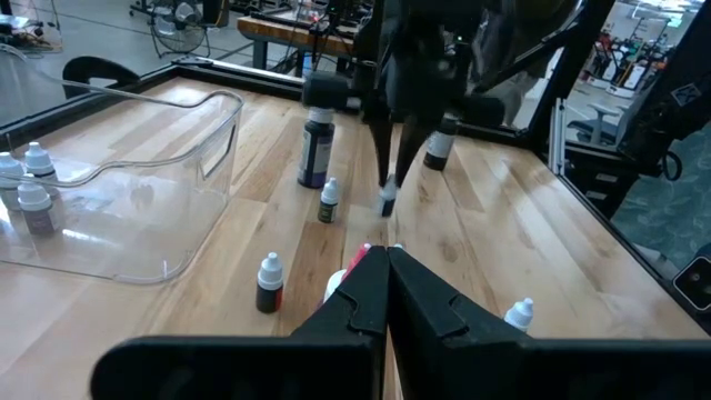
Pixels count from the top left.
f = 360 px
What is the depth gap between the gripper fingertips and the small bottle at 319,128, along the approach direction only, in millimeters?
304 millimeters.
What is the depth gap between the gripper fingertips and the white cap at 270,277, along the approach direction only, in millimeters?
121 millimeters.
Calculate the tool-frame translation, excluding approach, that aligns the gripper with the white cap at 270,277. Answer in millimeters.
72 millimeters left; 78 millimeters down.
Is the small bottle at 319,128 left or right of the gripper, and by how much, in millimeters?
54 millimeters left.
